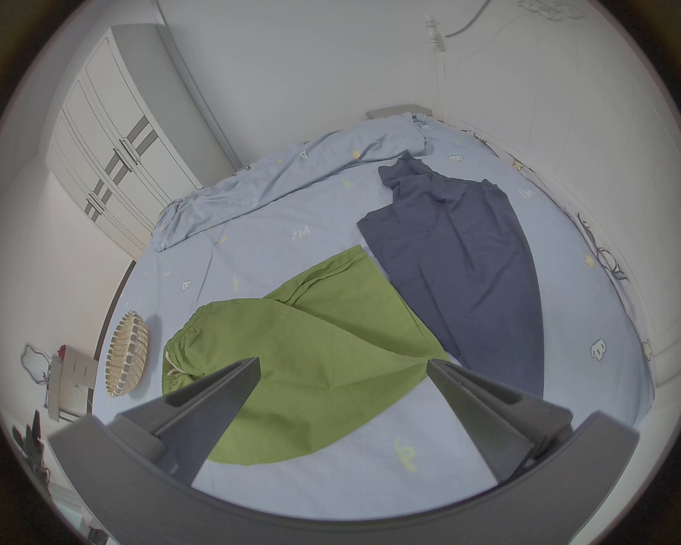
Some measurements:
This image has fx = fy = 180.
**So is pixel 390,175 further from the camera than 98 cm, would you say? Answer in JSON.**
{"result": false}

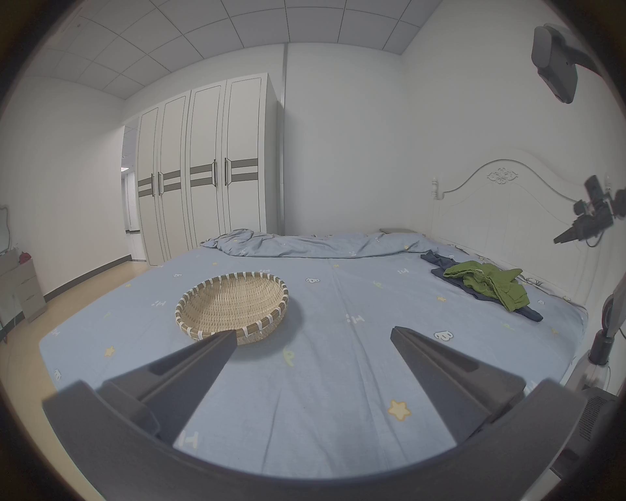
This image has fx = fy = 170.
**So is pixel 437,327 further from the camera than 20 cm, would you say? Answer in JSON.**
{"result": true}

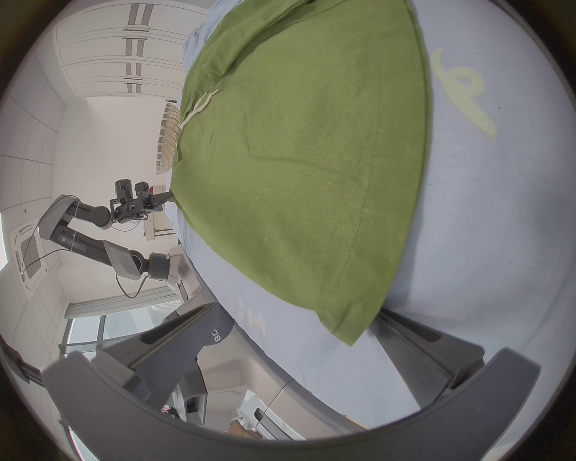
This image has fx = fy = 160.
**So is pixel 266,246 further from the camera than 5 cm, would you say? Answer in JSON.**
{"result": true}

